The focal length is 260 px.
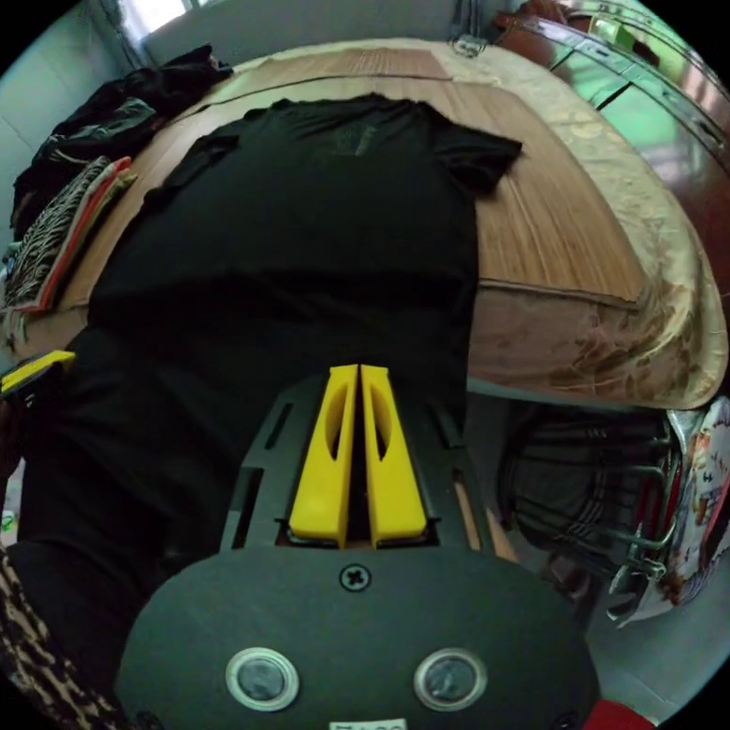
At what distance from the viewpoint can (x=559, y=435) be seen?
555 mm

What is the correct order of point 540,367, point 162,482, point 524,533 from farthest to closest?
point 524,533, point 540,367, point 162,482

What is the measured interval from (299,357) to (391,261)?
138mm

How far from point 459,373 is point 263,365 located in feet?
0.630

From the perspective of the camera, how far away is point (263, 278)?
0.885ft

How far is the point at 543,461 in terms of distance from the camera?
0.561 metres

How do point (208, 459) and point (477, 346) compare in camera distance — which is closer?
point (208, 459)

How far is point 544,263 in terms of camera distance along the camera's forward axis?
0.254m

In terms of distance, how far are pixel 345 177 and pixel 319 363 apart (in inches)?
10.90

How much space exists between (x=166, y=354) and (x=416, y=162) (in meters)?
0.441

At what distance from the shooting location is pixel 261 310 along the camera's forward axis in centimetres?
27.0

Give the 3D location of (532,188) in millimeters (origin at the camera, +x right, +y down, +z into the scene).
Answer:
(260, -277, 299)

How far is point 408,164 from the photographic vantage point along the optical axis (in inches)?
12.61

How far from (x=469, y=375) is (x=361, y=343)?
17.8 cm

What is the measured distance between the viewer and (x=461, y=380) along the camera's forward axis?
0.230m

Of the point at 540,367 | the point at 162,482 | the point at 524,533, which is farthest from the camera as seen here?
the point at 524,533

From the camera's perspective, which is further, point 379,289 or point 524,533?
point 524,533

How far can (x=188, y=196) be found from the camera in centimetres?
34.6

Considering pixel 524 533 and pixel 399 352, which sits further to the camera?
pixel 524 533

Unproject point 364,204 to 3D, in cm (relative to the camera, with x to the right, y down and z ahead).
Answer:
(-0.1, -20.3, 29.4)

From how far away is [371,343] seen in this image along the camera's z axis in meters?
0.244

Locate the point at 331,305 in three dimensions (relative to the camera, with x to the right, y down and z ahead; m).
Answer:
(-0.035, -0.062, 0.262)

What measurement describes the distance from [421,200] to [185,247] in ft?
1.097
